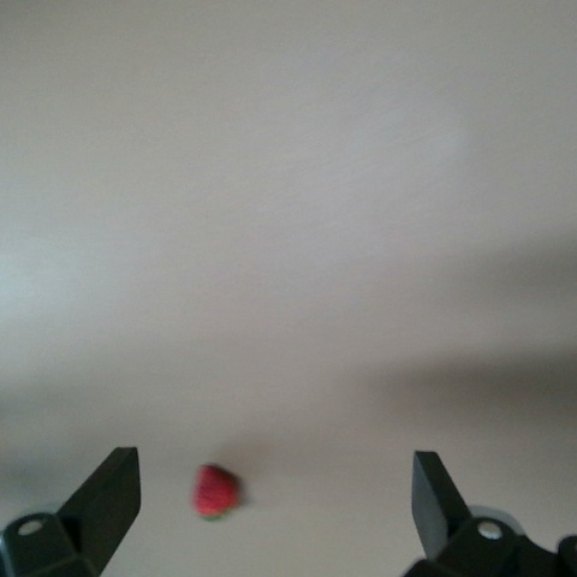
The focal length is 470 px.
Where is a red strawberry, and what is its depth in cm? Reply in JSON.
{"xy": [218, 487], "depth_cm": 33.4}
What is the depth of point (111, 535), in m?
0.127
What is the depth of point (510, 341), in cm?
25.2
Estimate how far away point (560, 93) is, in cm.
22.3
